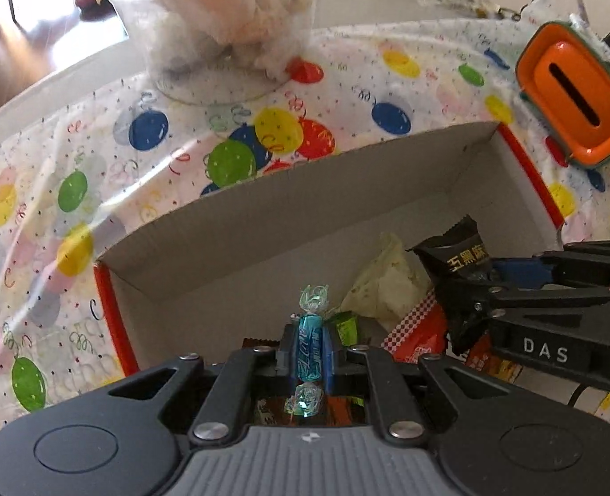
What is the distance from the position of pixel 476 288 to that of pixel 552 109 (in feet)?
1.181

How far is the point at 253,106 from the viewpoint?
31.0 centimetres

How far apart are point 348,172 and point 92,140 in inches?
10.76

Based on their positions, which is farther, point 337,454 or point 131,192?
point 131,192

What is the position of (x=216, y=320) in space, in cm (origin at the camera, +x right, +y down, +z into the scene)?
(-6.7, 5.4, 24.0)

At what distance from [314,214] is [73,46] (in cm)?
216.9

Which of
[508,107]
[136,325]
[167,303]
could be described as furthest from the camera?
[508,107]

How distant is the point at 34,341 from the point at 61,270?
7.1 cm

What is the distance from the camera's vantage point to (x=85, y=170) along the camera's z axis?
0.273m

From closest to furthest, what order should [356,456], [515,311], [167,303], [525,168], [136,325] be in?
[356,456] < [515,311] < [136,325] < [525,168] < [167,303]

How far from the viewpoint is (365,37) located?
370mm

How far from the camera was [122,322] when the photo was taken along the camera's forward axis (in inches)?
5.58

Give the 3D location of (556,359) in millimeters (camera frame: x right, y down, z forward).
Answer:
(88, 39, 87)

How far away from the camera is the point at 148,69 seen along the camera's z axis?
0.308 m

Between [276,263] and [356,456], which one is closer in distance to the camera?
[356,456]

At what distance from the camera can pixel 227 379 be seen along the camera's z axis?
8.1cm

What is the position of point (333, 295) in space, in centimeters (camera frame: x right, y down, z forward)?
(2.2, 3.7, 25.4)

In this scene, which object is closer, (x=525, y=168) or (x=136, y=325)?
(x=136, y=325)

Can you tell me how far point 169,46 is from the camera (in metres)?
0.260

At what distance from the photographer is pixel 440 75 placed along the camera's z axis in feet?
1.183

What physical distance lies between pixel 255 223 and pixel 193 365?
12.2 cm

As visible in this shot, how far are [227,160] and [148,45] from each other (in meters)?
0.153

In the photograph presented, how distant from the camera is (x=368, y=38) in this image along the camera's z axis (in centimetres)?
36.9
